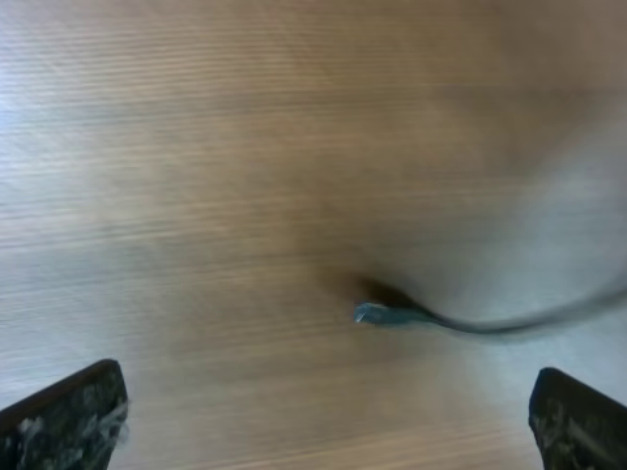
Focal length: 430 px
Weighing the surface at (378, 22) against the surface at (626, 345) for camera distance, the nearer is the surface at (378, 22).
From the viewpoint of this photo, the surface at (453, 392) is 232mm away.
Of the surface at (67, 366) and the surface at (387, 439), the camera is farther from the surface at (387, 439).
